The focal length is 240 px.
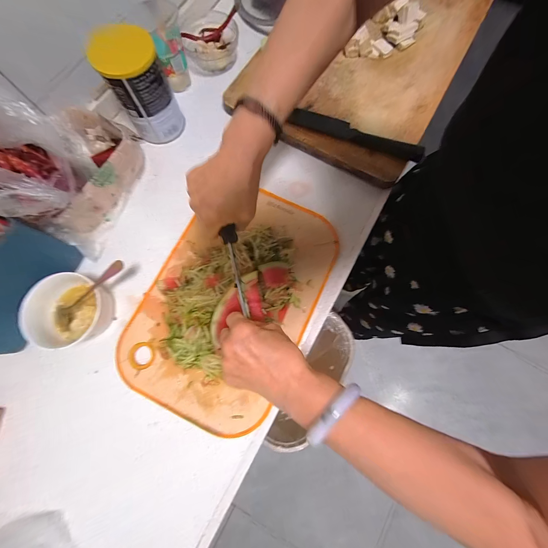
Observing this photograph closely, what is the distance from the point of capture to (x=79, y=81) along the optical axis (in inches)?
18.72

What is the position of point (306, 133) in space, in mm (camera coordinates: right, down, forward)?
(63, -277, 472)

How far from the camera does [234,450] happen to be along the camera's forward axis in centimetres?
36.9

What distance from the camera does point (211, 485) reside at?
36.1 centimetres

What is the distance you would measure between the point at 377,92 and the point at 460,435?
1.392 m

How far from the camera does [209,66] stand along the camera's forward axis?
519 mm

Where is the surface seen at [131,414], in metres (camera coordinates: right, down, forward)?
(-0.224, 0.221, 0.376)

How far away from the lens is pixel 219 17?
535mm

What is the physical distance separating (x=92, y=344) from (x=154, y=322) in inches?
4.35

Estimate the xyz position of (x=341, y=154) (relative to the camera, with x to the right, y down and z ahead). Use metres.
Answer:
(0.133, -0.235, 0.470)

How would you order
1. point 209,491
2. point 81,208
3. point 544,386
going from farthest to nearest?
point 544,386
point 81,208
point 209,491

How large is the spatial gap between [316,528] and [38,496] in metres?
1.107

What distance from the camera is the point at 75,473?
358mm

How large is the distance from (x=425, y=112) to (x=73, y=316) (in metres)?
0.746

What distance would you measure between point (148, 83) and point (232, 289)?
0.363 m

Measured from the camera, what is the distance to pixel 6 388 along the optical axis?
385 millimetres

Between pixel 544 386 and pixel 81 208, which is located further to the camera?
pixel 544 386

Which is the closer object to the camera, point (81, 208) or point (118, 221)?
point (81, 208)

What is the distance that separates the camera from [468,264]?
0.394m

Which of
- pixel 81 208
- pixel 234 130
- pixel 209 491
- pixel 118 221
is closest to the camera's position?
pixel 234 130

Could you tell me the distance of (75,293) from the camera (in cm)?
39.5

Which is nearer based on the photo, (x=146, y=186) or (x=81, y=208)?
(x=81, y=208)

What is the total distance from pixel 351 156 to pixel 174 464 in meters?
0.615
